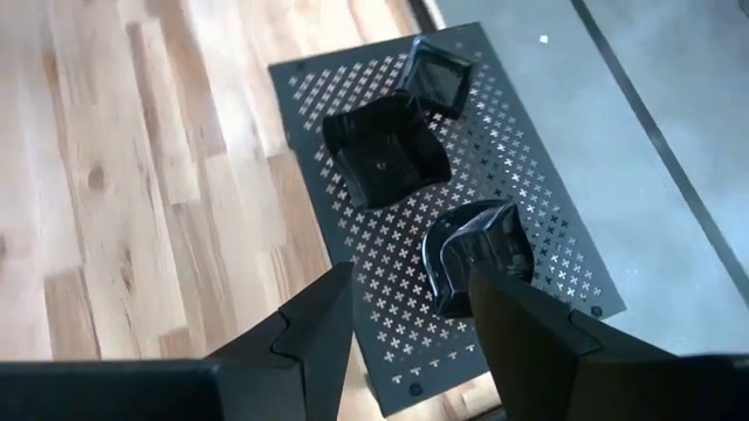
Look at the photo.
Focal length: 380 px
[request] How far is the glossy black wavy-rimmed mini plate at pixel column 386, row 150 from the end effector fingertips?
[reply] Looks like 243 millimetres.
